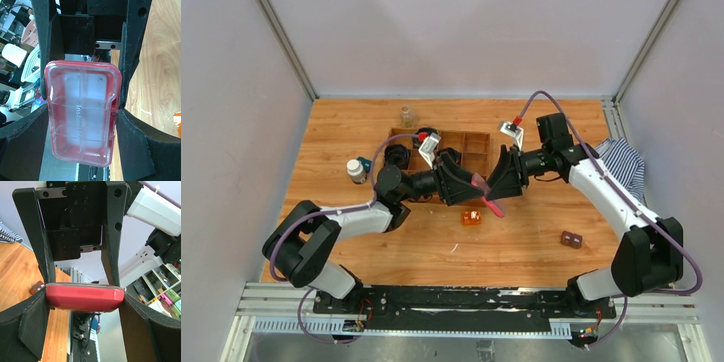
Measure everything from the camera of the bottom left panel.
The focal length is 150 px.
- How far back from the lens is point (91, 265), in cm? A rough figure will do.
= 80
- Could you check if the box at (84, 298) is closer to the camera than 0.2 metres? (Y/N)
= Y.
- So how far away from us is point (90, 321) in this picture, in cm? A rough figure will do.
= 56
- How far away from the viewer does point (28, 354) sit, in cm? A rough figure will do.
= 8
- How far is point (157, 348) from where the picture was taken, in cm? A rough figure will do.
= 6
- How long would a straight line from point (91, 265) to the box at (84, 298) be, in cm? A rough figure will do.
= 69
